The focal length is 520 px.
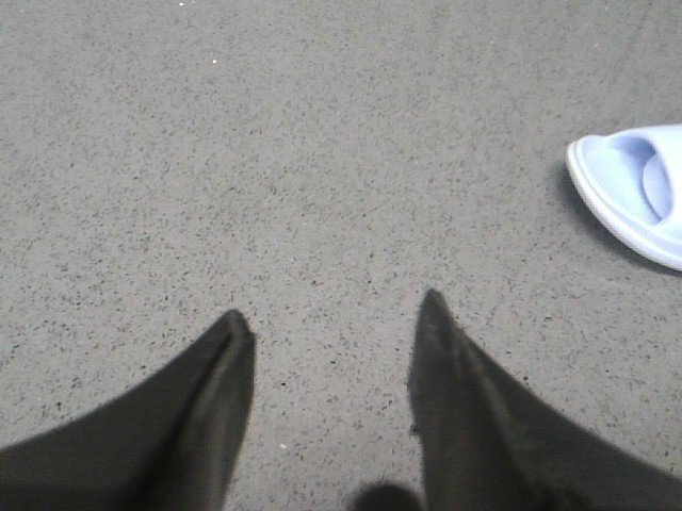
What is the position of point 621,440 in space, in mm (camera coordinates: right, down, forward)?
(139, 104, 262)

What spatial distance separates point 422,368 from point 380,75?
0.375 metres

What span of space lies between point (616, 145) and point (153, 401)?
1.175 feet

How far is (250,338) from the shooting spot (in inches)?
4.37

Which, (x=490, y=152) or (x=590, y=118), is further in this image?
(x=590, y=118)

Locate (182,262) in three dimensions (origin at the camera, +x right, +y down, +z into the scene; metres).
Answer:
(-0.099, 0.019, 0.324)

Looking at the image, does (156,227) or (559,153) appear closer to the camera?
(156,227)

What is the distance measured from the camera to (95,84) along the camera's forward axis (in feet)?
1.425

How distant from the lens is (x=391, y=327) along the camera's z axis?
29.8 cm

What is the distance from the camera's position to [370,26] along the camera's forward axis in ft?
1.633

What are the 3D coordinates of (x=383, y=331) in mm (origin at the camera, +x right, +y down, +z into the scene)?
(23, 57, 297)

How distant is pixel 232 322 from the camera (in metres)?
0.112

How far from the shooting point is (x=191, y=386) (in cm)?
8.4

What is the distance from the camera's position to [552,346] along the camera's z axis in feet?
0.962

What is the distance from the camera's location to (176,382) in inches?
3.35

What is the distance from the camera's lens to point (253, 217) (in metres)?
0.347

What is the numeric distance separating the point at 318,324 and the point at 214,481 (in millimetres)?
211

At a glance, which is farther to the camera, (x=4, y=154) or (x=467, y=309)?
(x=4, y=154)

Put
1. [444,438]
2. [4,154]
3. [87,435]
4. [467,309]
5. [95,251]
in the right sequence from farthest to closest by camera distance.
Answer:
[4,154], [95,251], [467,309], [444,438], [87,435]

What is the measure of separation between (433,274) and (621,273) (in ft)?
0.382

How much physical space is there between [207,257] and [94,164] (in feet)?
0.405

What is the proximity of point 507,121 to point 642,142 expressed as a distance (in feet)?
0.325

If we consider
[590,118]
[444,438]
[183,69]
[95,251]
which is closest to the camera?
[444,438]
